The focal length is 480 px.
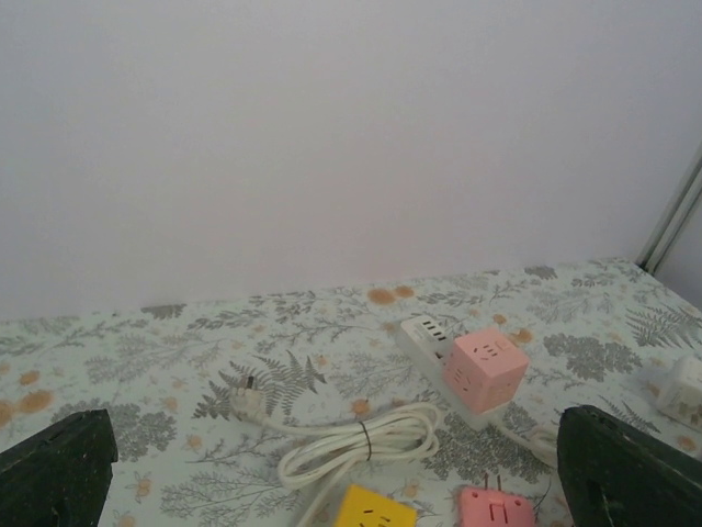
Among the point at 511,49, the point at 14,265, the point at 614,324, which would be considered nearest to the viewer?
the point at 14,265

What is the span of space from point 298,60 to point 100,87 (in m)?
0.206

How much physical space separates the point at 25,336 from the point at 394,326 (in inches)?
18.53

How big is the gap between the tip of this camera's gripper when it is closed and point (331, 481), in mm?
383

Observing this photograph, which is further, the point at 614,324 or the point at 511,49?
the point at 614,324

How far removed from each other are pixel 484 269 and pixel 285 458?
1.600 ft

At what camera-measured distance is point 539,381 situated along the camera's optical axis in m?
0.608

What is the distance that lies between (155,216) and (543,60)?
51.9 cm

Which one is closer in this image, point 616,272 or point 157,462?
point 157,462

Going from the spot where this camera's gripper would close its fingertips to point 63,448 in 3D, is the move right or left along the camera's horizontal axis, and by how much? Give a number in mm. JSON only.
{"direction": "left", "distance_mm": 44}

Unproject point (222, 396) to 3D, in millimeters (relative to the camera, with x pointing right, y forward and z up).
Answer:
(-145, 524, -149)

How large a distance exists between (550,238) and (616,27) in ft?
1.057

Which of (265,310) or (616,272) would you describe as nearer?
(265,310)

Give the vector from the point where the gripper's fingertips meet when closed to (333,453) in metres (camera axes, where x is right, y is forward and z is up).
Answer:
(-0.013, 0.368, -0.152)

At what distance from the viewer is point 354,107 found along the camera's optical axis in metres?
0.560

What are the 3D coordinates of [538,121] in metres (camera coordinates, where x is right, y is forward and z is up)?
(0.253, 0.658, 0.193)

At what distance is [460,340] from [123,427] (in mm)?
365

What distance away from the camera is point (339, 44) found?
513mm

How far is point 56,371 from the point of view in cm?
52.1

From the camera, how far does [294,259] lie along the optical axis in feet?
2.174

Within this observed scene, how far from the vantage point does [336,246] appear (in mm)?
673

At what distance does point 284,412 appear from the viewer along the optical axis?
1.701ft

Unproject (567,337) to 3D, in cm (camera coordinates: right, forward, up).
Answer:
(30.5, 68.7, -10.4)

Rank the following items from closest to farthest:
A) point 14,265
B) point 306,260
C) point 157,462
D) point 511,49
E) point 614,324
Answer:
point 157,462 < point 14,265 < point 511,49 < point 306,260 < point 614,324

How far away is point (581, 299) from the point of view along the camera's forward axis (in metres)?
0.771

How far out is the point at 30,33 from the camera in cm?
41.4

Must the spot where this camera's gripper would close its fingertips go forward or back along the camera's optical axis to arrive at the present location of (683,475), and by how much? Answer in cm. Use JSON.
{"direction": "back", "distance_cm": 2.9}
